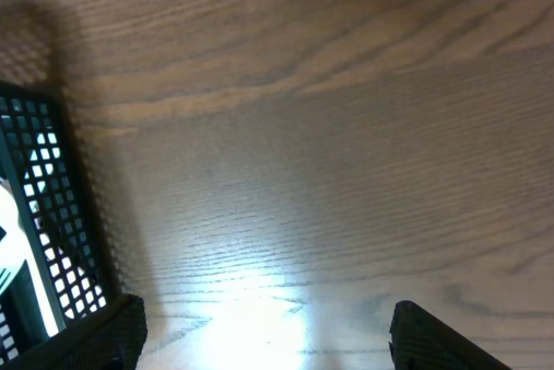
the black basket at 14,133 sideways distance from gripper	left 0.18 metres
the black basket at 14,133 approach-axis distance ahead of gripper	0.17 metres
